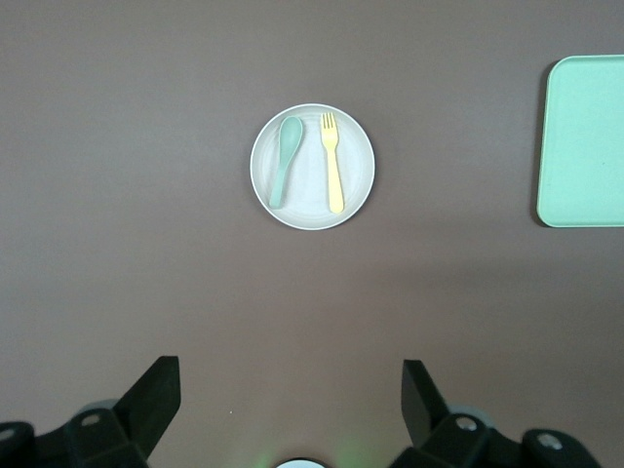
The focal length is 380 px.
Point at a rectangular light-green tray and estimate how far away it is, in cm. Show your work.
Pixel: (585, 137)
Edge pixels: (580, 56), (580, 226)
Span in the image = 226 - 56 = 170 px
True span: about 26.8 cm
Depth = focal length * true span / span in the image = 380 * 26.8 / 170 = 59.9 cm
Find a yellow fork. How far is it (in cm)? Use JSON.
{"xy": [331, 167], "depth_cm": 61.3}
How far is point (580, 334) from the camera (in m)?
0.66
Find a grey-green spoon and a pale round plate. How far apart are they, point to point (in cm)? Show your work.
Grey-green spoon: pixel (282, 161), depth: about 61.2 cm
Pale round plate: pixel (307, 185), depth: about 62.8 cm
Difference across the image: about 5.5 cm
Depth difference = 62.8 - 61.2 = 1.6 cm
Straight-line distance = sqrt(difference across the image^2 + depth difference^2) = sqrt(5.5^2 + 1.6^2) = 5.7 cm
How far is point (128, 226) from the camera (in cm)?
64.7
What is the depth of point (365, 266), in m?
0.65
